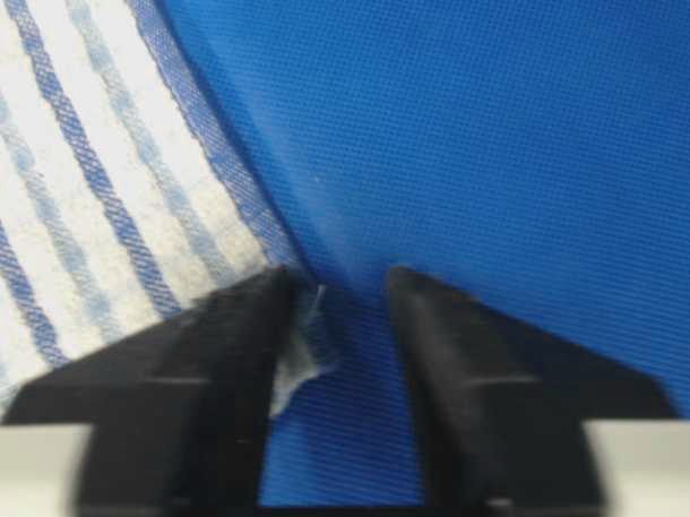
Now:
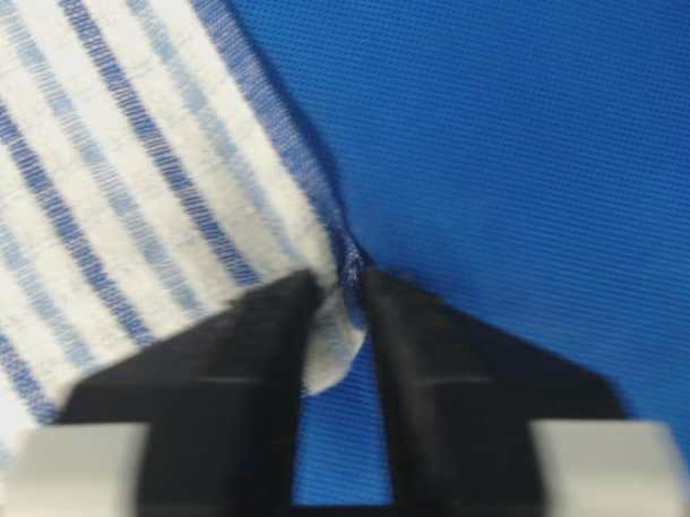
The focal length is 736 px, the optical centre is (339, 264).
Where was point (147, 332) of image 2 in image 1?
hidden
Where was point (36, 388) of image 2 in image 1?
hidden
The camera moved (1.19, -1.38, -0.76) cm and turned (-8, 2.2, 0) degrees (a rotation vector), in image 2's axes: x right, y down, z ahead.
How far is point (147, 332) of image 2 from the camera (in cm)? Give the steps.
Same point in image 1: hidden, so can't triangulate
Estimated depth ≈ 17.5 cm
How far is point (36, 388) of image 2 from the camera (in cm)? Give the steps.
Same point in image 1: hidden, so can't triangulate
Estimated depth ≈ 17.4 cm
